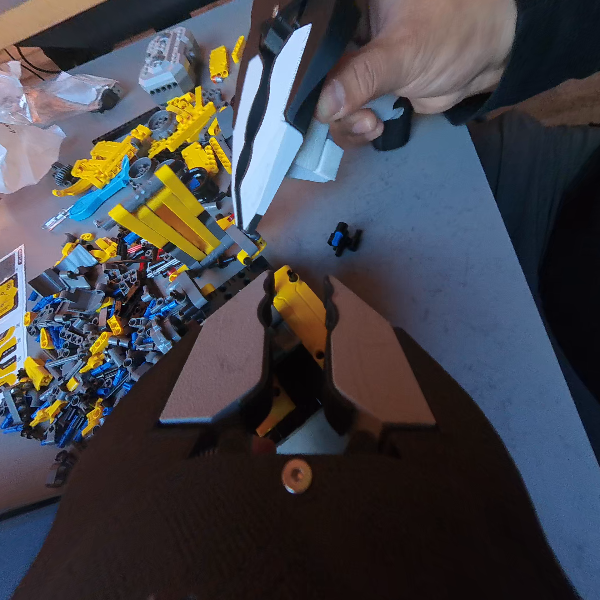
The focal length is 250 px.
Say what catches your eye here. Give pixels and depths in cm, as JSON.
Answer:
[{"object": "yellow block", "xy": [300, 305], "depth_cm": 14.9}, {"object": "half-built brick model", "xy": [181, 221], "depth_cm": 16.2}, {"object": "grey table", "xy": [422, 292], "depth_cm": 16.7}, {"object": "small black-blue connector", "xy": [344, 238], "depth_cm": 18.2}]

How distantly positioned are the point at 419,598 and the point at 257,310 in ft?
0.272

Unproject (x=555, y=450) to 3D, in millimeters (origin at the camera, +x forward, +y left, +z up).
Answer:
(124, -126, -74)

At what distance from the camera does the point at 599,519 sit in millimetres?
112

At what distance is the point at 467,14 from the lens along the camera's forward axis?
132 millimetres

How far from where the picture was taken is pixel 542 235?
24.3cm

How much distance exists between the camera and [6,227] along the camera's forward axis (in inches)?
12.94

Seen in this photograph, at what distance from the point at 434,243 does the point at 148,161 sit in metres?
0.304

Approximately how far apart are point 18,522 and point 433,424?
206mm

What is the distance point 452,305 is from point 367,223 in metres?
0.085

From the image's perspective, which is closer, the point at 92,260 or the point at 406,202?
the point at 406,202

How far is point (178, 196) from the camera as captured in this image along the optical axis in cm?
14.4

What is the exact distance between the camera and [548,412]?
12.9cm

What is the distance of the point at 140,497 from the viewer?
0.047 m

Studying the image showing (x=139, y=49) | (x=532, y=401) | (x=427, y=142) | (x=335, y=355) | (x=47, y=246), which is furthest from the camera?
(x=139, y=49)

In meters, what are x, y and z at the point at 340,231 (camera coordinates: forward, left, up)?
(0.174, -0.028, 0.047)

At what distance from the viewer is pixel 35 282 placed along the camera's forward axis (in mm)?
237

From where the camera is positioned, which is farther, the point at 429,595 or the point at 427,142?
the point at 427,142
